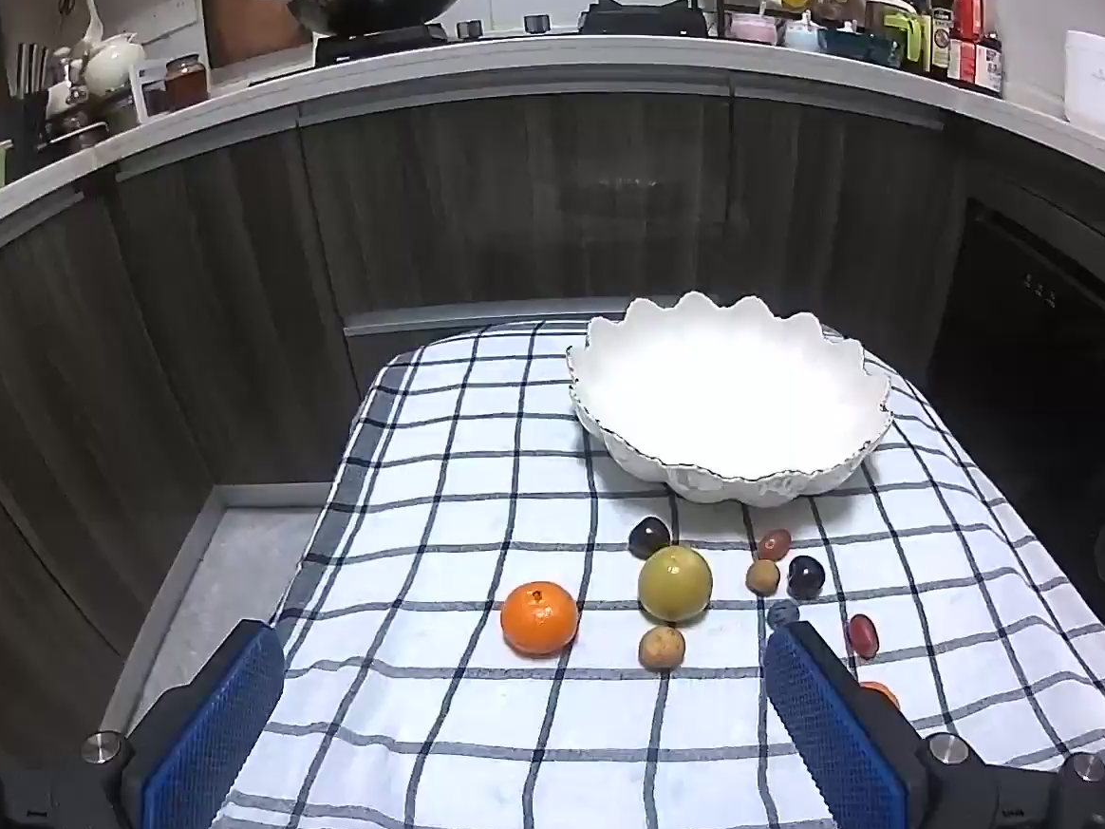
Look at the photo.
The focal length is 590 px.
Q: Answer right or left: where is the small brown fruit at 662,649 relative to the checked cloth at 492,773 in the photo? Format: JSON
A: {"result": "right"}
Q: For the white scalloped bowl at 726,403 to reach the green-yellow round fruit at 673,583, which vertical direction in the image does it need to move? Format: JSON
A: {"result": "down"}
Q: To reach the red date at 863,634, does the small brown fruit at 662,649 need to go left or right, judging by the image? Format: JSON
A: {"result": "right"}
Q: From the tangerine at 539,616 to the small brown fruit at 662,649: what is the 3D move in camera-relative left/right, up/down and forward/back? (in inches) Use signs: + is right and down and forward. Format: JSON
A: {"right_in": 3, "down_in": 1, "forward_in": 0}
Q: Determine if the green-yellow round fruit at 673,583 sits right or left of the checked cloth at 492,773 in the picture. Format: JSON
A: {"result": "right"}
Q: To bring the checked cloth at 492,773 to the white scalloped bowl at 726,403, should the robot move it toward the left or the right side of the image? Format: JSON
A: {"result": "right"}
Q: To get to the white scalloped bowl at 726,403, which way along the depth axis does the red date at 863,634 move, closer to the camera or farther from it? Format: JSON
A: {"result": "farther"}
